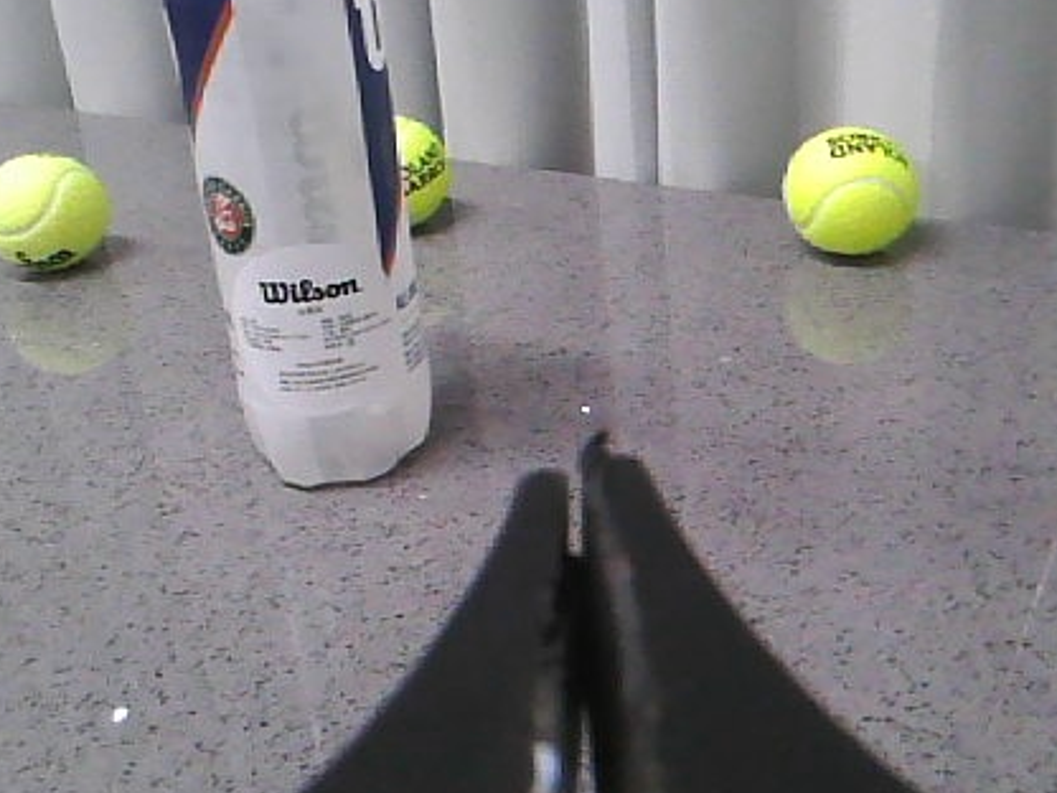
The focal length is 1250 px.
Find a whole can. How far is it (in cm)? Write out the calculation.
Location: (296, 207)
Opposite edges: (206, 221), (403, 182)
Size in the image = √((403 − 206)² + (221 − 182)²) = 201 px
Physical size ≈ 7.1 cm
Depth = focal length × physical size / size in the image = 1250 × 7.1 / 201 = 44.2 cm
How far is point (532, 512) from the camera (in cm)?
10.2
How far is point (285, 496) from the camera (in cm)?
48.6
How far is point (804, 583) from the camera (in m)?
0.416
